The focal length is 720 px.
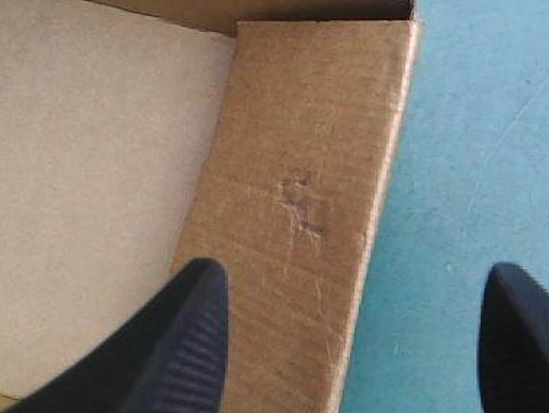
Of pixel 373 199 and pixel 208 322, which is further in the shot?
pixel 373 199

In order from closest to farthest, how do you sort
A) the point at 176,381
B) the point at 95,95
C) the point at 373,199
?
the point at 176,381
the point at 373,199
the point at 95,95

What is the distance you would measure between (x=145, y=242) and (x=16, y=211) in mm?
54

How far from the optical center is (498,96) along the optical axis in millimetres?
314

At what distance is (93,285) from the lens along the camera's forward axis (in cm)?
30.6

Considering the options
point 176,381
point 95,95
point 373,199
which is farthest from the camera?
point 95,95

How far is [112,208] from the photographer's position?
306mm

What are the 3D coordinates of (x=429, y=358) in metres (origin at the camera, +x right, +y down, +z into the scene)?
(0.068, 0.066, 0.318)

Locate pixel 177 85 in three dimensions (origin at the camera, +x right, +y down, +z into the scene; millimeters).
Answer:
(-41, -51, 305)

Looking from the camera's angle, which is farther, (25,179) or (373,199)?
(25,179)

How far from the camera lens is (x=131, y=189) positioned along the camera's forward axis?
306 mm

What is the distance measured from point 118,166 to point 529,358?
0.236 m

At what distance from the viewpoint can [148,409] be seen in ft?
0.276

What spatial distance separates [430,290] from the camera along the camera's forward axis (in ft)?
1.042

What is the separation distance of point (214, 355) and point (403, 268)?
0.700ft

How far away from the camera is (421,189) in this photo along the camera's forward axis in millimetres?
317

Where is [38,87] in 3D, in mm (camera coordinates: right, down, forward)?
(-98, -50, 308)

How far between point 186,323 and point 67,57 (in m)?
0.235

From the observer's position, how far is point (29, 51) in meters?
0.308

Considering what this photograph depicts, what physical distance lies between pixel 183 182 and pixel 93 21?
0.079m

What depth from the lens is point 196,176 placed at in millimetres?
304
